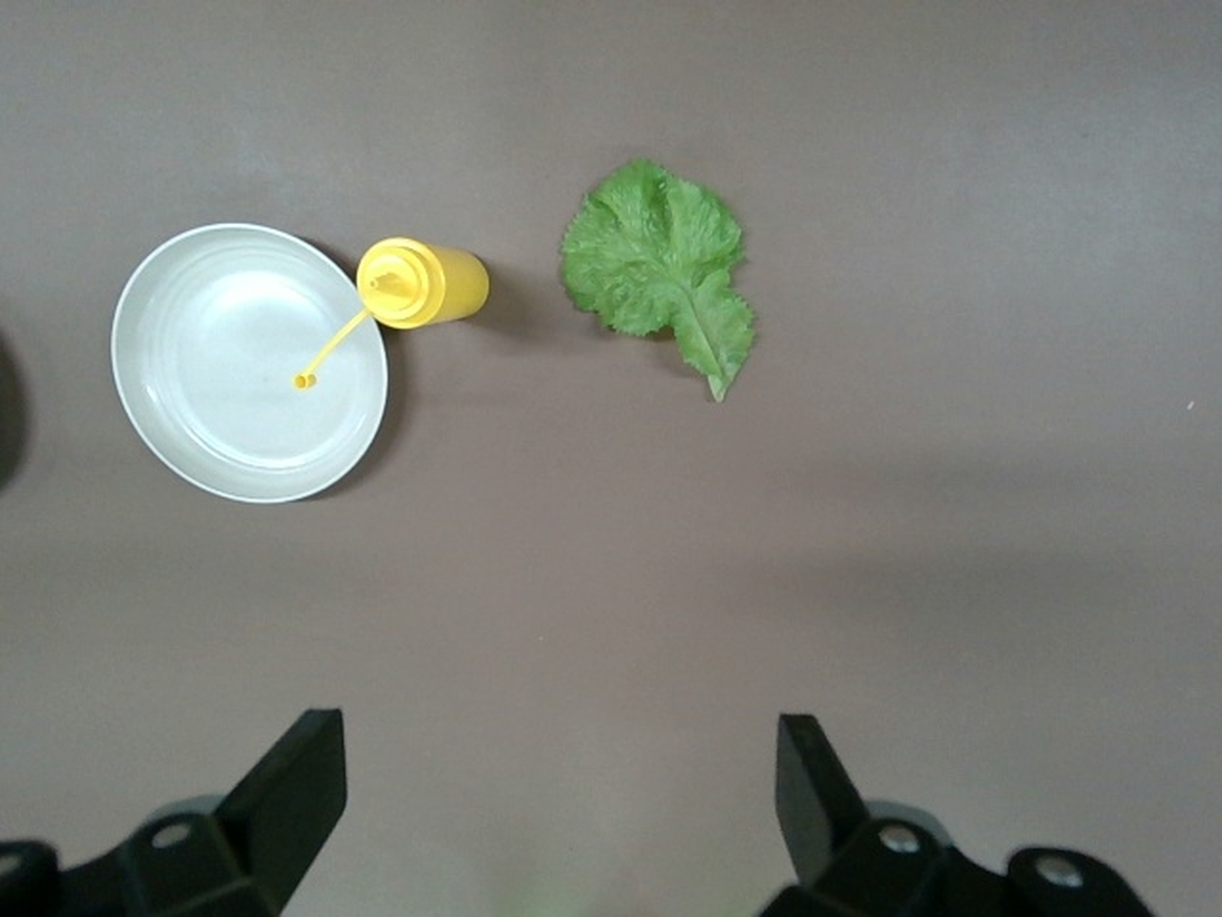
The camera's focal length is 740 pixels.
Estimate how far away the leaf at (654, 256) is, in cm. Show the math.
True span ≈ 14.3 cm
Endpoints: (583, 208), (753, 322)
Span in the image = sqrt((753 - 583)^2 + (322 - 208)^2) = 205 px
Distance from the camera = focal length * true span / span in the image = 740 * 14.3 / 205 = 51.6 cm
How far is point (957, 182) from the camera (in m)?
0.505
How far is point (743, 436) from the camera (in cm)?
54.9
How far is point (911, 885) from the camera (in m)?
0.095
